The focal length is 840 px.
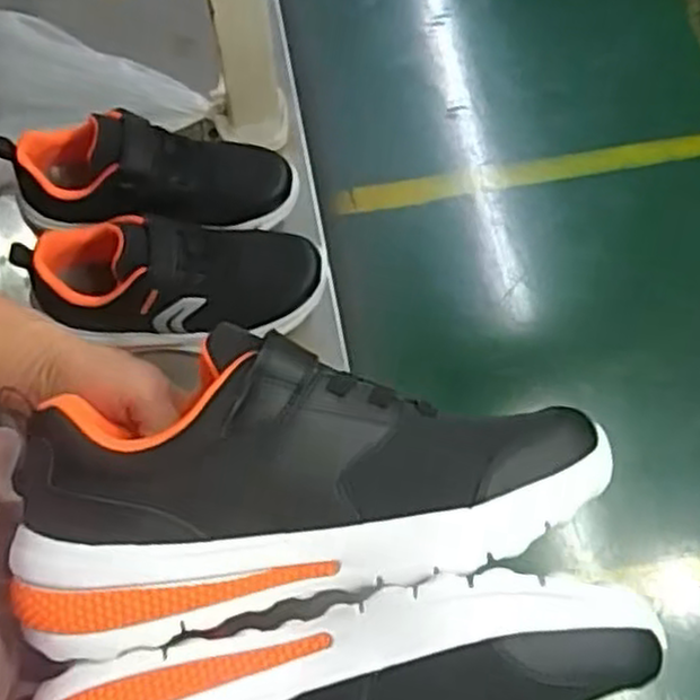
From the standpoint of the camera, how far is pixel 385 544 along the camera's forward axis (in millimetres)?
360

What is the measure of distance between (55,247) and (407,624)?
37.8 cm

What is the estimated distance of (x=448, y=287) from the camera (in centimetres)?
72.2

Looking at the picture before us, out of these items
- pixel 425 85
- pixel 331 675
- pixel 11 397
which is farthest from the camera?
pixel 425 85

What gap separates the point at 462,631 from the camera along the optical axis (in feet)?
1.105

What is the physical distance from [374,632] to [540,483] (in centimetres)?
9.6

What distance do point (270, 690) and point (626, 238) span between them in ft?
1.768

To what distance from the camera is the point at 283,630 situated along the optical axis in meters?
0.358

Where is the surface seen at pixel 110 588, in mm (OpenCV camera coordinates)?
(-98, 98, 338)

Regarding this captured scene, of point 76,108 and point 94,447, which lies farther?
point 76,108

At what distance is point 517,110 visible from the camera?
78.3cm

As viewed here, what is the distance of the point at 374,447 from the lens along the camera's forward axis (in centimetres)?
36.0

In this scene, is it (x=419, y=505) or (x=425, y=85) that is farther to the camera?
(x=425, y=85)

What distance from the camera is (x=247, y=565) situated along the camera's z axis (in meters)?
0.353

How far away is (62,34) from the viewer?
2.499ft

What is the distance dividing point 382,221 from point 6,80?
0.357m

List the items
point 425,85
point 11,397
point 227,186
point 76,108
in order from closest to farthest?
1. point 11,397
2. point 227,186
3. point 76,108
4. point 425,85

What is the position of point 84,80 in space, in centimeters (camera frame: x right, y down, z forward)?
(-22.8, -23.1, 71.8)

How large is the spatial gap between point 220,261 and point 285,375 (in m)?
0.263

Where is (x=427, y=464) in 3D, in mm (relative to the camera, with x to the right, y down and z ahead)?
(33, 49, 361)

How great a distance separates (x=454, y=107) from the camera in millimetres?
808

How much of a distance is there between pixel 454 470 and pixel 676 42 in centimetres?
63.1

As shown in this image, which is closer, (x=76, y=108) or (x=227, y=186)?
(x=227, y=186)
